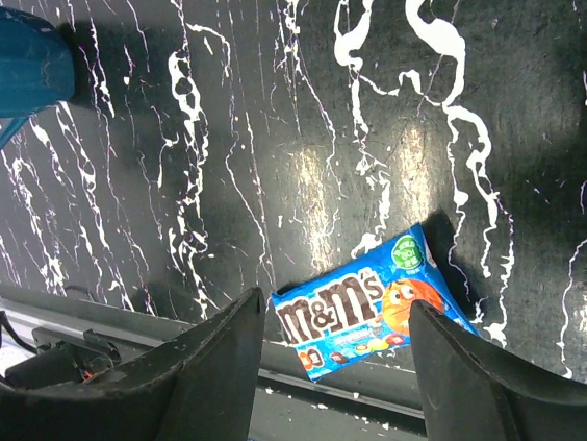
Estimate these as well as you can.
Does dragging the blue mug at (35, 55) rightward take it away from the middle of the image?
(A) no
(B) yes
A
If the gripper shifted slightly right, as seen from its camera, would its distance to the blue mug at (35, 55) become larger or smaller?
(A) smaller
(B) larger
B
